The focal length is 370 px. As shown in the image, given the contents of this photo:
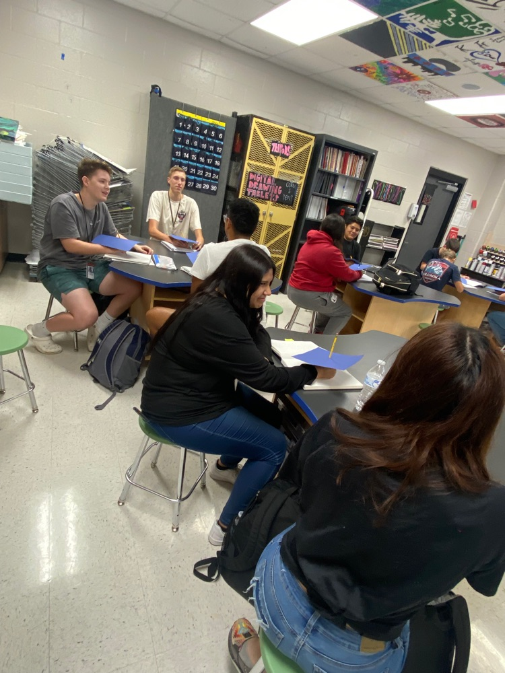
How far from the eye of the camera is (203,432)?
139 cm

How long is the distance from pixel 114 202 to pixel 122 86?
3.80 ft

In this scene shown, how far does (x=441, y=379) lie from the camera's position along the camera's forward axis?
679 millimetres

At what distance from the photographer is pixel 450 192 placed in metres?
6.41

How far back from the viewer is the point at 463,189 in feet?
21.0

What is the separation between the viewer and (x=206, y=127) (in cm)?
397

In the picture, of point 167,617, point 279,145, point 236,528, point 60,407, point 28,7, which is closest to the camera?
point 236,528

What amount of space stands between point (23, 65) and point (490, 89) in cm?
443

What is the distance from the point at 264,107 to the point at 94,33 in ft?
6.20

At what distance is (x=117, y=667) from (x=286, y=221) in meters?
4.44

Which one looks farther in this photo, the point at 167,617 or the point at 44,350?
the point at 44,350

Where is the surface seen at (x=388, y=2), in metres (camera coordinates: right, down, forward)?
(0.91, -2.23, 2.49)

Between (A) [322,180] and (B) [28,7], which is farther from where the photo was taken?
(A) [322,180]

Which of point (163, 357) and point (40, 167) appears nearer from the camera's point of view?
point (163, 357)

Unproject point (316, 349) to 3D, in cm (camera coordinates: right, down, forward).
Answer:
(28, 6, 160)

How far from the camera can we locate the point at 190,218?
3.69 metres

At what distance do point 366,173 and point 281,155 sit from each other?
51.4 inches

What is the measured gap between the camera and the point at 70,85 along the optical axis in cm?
365

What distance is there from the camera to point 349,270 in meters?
3.13

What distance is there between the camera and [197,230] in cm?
365

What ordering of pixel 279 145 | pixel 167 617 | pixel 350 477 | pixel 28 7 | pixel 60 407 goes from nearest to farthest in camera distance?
pixel 350 477
pixel 167 617
pixel 60 407
pixel 28 7
pixel 279 145

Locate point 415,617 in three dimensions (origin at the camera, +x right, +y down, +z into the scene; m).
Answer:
(0.41, 0.72, 0.95)

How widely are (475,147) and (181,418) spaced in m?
7.06
